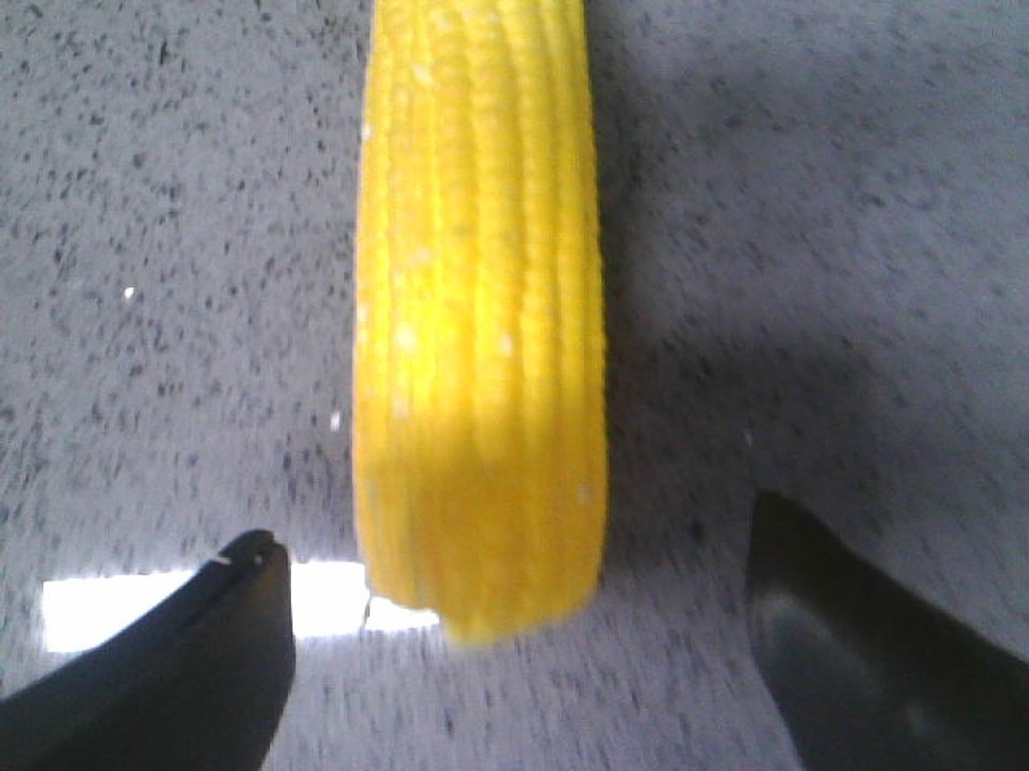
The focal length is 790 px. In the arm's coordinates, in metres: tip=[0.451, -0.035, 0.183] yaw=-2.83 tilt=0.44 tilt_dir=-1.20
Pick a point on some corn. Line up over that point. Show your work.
Corn: at (479, 445)
Where the gripper would land: (532, 554)
Offset right in the picture: about -0.009 m
Offset up in the picture: about 0.020 m
Picture right, in the arm's axes = (cos(yaw), sin(yaw)) = (cos(-2.83), sin(-2.83)) = (-0.952, -0.307)
Picture up, in the arm's axes = (-sin(yaw), cos(yaw)) = (0.307, -0.952)
Move = offset right * picture right + offset up * picture up = -0.009 * (-0.952, -0.307) + 0.020 * (0.307, -0.952) = (0.015, -0.016) m
New position = tip + move = (0.451, -0.035) + (0.015, -0.016) = (0.466, -0.051) m
Distance to move = sqrt(0.015^2 + (-0.016)^2) = 0.022 m
Lined up to begin with (within 0.02 m)? 0.022 >= 0.02, so no
